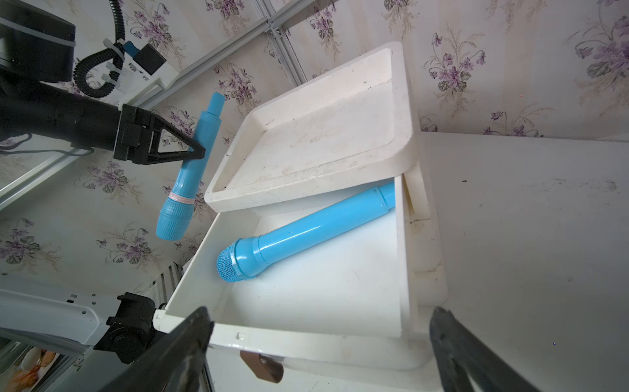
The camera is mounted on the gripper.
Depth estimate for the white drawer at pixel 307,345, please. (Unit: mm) 138
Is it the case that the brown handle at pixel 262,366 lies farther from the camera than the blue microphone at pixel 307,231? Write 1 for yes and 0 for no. 0
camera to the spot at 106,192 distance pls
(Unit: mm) 594
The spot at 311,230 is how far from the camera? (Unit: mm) 252
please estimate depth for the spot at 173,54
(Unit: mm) 617
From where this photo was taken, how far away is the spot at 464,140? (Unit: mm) 509
